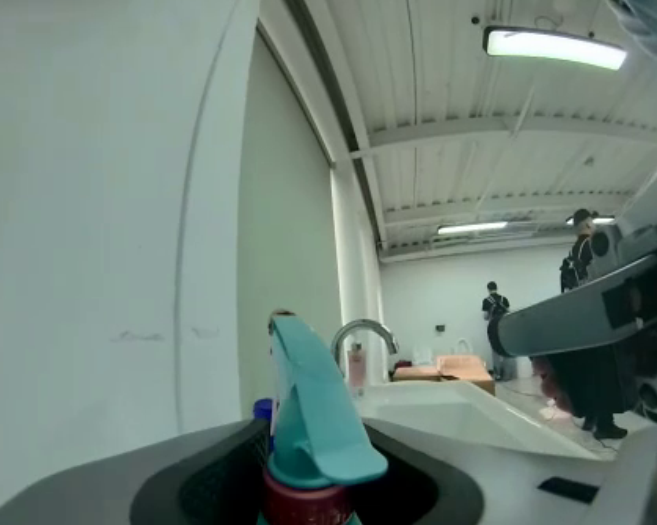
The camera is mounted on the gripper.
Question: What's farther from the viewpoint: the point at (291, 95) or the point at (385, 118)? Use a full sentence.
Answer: Ranking the point at (291, 95) and the point at (385, 118) by depth, the farther comes out as the point at (385, 118).

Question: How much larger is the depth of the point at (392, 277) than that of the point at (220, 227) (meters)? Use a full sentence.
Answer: The difference in camera distance, the point at (392, 277) minus the point at (220, 227), is 4.4 m.

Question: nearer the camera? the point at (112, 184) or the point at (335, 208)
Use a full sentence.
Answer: Comparing the point at (112, 184) with the point at (335, 208), the nearer to the camera is the point at (112, 184).

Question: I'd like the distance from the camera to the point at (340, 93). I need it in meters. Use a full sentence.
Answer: Measured from the camera, the point at (340, 93) is 1.8 m away.

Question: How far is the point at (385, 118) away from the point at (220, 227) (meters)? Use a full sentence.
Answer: The point at (385, 118) and the point at (220, 227) are 2.4 m apart.

